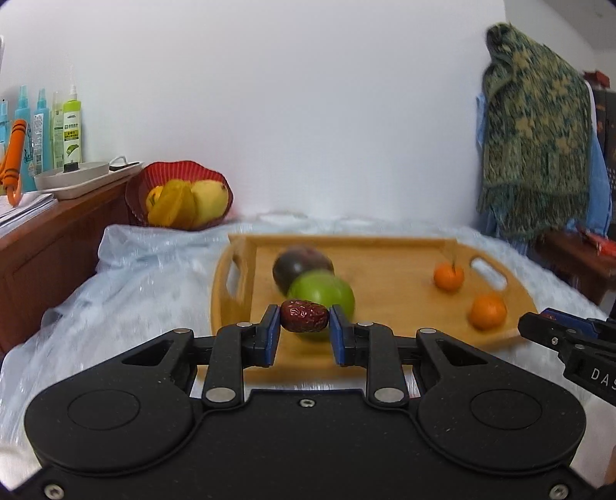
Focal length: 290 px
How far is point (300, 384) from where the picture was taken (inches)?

Depth: 7.9 in.

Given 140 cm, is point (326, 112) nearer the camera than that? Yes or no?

Yes

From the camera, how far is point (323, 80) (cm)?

Close to 61.0 cm.

